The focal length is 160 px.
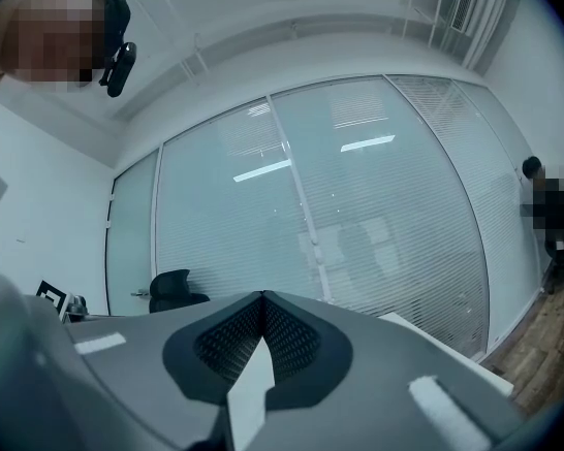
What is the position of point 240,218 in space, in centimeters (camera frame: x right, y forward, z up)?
(-24.0, 87.3, 4.1)

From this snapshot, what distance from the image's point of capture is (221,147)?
100.0 cm

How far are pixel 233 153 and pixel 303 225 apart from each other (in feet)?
2.224

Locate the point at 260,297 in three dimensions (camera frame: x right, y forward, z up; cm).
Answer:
(-1.4, 10.3, -5.0)

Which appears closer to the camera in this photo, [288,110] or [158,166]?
[288,110]

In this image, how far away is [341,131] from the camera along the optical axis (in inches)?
34.25

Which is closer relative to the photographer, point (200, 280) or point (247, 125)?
point (200, 280)

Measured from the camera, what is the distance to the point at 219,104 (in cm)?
111.1

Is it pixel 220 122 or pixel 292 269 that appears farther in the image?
pixel 220 122

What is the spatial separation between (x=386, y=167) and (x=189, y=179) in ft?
4.261

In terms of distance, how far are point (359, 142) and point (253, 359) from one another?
3.968ft

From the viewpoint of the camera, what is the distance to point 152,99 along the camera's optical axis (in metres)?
1.411

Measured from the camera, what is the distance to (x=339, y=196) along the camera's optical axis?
2.629 ft

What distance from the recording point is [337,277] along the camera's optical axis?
730 mm

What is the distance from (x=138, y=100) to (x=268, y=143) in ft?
7.835

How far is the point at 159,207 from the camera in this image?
999 mm

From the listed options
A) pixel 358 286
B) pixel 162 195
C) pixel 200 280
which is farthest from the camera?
pixel 162 195

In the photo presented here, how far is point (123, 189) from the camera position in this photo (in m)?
1.160

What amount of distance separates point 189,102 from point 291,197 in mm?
1596

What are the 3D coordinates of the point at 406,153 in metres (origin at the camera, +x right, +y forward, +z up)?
(0.774, 0.775, 0.426)

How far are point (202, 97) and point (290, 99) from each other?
3.180 feet

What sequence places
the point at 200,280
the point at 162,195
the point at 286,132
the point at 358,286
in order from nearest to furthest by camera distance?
1. the point at 358,286
2. the point at 200,280
3. the point at 286,132
4. the point at 162,195

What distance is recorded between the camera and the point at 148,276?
2.942 ft
